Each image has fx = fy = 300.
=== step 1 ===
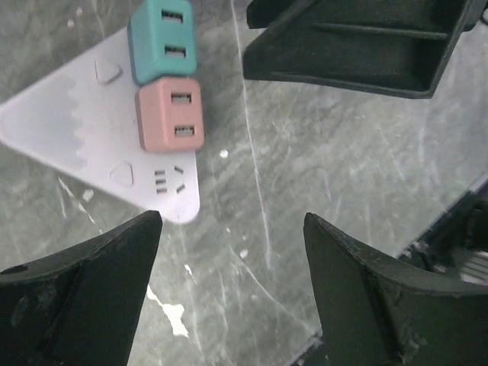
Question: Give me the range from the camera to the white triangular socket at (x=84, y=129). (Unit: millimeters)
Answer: 179mm

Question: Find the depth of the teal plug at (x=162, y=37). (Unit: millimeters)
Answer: 155mm

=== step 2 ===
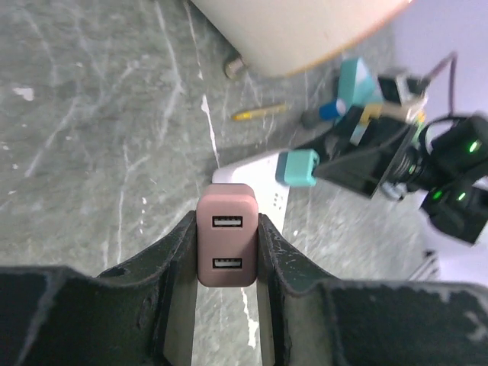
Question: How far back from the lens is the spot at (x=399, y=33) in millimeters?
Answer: 776mm

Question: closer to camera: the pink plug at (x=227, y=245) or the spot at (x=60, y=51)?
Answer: the pink plug at (x=227, y=245)

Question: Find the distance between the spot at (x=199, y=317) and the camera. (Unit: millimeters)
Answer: 336mm

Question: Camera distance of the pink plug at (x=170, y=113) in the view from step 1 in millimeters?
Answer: 161mm

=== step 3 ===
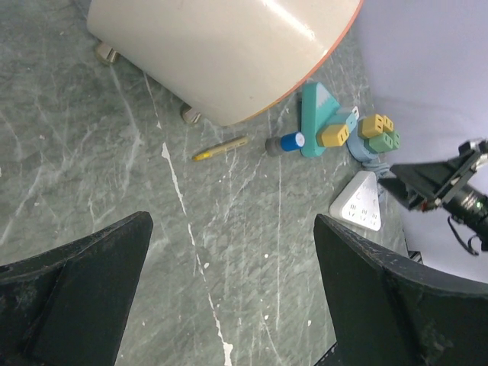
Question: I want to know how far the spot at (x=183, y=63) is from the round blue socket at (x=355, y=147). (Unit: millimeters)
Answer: 491mm

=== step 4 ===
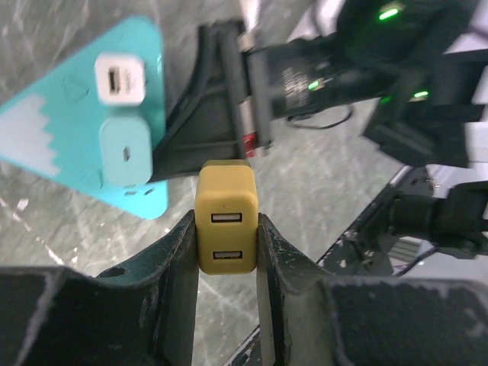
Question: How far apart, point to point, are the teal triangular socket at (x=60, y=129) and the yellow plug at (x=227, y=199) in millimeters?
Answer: 145mm

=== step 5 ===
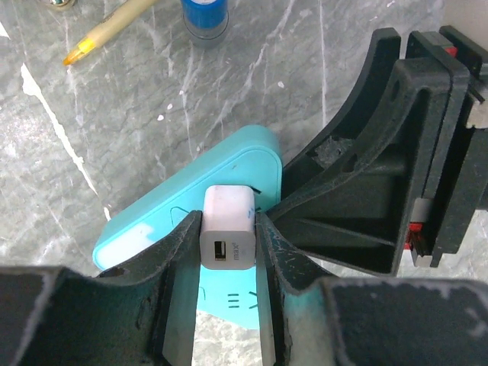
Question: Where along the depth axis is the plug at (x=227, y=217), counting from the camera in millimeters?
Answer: 134mm

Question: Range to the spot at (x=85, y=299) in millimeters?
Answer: 38mm

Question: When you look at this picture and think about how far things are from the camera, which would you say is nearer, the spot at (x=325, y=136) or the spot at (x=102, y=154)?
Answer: the spot at (x=325, y=136)

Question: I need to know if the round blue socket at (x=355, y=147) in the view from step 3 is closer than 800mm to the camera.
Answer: yep

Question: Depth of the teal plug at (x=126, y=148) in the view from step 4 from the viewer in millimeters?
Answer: 178mm

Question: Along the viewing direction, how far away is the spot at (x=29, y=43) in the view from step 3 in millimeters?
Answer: 311mm

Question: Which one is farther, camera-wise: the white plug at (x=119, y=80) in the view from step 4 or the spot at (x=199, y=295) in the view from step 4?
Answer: the spot at (x=199, y=295) in the view from step 4

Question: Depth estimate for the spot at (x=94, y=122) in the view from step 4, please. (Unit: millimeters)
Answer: 202mm

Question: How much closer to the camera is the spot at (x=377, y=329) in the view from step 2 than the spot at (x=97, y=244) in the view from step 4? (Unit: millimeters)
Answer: 228mm

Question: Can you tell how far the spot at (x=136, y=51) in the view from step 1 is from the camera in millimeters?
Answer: 172mm

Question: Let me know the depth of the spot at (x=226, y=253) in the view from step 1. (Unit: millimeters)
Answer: 272mm

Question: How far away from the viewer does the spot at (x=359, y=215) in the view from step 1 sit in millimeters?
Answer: 328mm

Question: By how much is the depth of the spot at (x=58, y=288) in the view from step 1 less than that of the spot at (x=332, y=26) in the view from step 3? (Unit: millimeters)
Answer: 169mm

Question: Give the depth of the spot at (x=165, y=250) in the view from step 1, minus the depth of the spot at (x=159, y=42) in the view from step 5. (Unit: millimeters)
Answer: 39mm

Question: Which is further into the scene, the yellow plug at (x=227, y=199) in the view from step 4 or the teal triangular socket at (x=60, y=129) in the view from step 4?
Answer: the teal triangular socket

